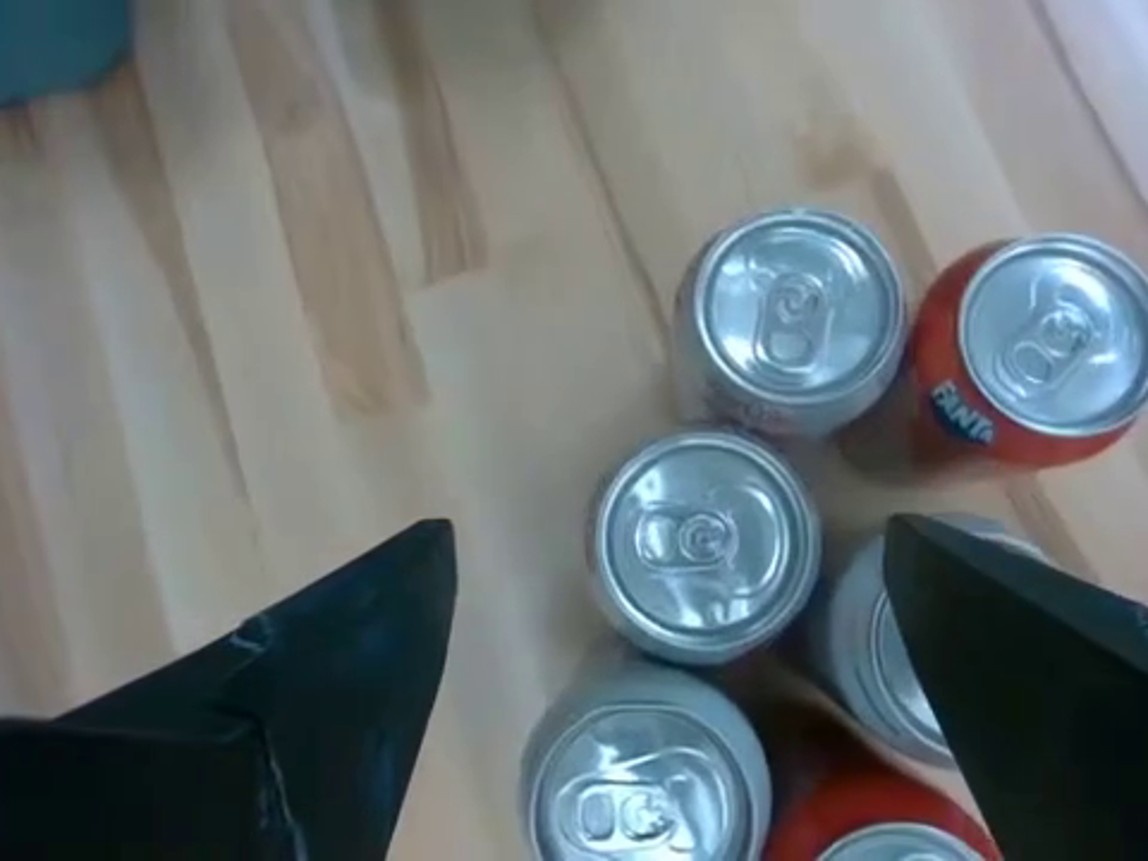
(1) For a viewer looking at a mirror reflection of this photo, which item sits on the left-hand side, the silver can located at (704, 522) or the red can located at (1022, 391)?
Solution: The red can.
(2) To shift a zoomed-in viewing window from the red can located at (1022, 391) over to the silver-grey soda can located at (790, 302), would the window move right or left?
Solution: Left.
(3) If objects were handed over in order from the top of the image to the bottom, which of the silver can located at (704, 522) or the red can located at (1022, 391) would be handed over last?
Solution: The silver can.
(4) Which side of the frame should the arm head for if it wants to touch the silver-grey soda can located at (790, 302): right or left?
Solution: Right.
